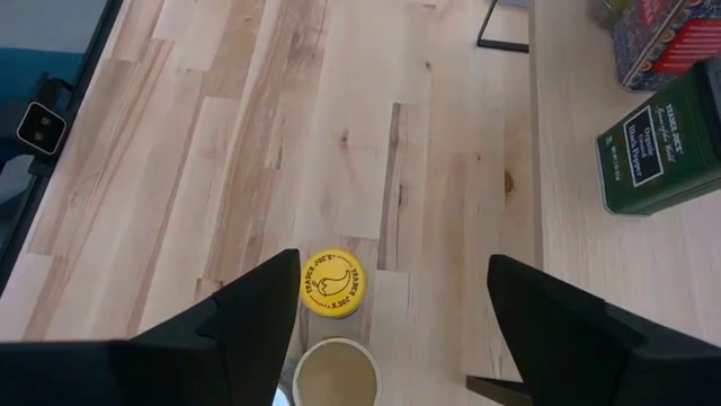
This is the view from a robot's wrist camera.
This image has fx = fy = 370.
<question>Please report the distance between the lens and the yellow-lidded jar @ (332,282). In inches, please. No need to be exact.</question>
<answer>around 10in</answer>
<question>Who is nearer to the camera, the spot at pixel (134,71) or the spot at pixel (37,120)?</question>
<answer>the spot at pixel (37,120)</answer>
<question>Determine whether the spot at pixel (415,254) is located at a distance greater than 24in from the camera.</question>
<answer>no</answer>
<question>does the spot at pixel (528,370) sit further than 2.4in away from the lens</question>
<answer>yes</answer>
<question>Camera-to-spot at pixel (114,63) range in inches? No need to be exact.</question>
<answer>around 17in</answer>
